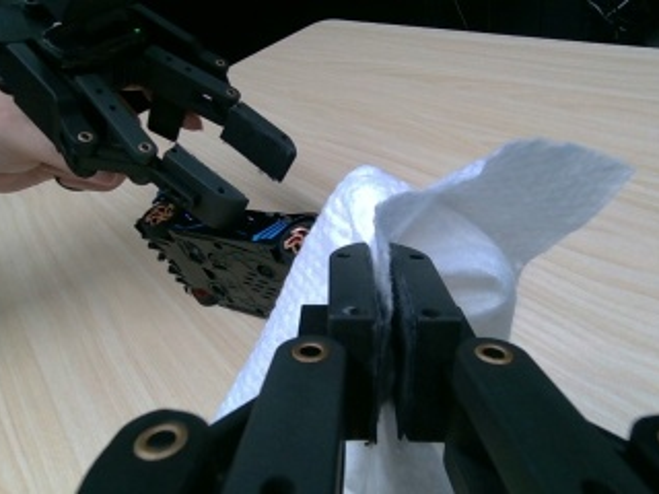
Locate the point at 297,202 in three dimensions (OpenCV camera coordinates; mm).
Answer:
(-23, -32, 326)

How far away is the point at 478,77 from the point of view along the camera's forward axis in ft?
1.320

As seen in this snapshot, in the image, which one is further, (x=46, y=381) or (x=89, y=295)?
(x=89, y=295)

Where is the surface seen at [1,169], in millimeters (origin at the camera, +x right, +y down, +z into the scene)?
(-168, -40, 228)

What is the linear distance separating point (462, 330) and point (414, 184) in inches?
9.63

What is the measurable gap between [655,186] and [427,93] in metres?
0.206

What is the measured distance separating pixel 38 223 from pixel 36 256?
57 mm

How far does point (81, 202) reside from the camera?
0.406 m

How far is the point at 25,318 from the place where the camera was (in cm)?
30.2

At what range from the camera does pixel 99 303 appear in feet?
0.964

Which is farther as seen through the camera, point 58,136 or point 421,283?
point 58,136

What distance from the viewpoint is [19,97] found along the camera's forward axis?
191 mm

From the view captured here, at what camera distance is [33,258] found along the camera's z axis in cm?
35.5

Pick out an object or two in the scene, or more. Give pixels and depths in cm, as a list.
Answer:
- white wipe [501, 206]: 13.1 cm

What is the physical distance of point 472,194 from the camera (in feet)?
0.410

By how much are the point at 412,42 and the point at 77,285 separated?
42.0 cm

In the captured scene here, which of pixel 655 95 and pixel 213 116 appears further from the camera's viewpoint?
pixel 655 95

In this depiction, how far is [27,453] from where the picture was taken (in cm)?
22.1
